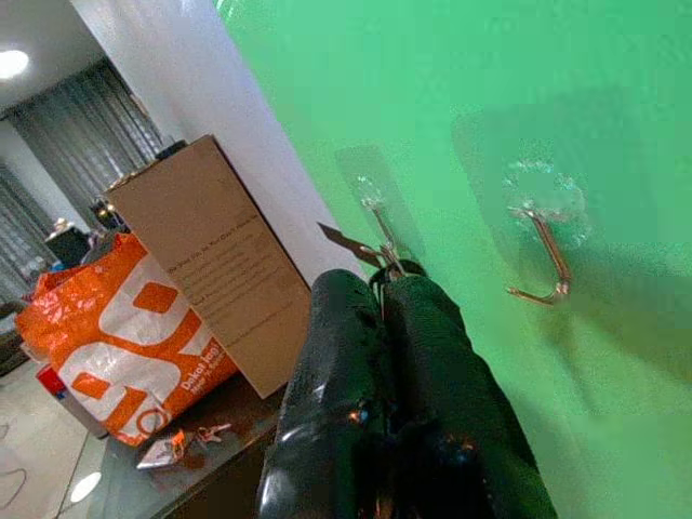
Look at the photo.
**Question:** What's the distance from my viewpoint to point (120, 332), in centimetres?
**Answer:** 74.2 cm

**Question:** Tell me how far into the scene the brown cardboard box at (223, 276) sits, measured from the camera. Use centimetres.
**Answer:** 65.5 cm

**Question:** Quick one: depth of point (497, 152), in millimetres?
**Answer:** 109 mm

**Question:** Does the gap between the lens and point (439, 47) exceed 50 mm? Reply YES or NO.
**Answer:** YES

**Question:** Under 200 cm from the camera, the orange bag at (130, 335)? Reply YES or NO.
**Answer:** YES

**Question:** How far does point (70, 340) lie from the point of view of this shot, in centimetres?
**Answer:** 73.9 cm

